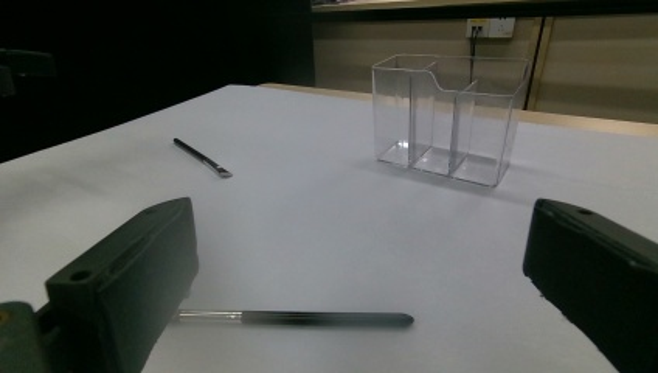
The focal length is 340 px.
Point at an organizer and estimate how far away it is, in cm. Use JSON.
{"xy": [449, 98], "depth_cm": 28.8}
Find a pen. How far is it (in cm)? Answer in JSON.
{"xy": [222, 171], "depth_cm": 37.8}
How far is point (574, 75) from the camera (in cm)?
126.4
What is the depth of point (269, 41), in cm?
135.5
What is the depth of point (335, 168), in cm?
36.6
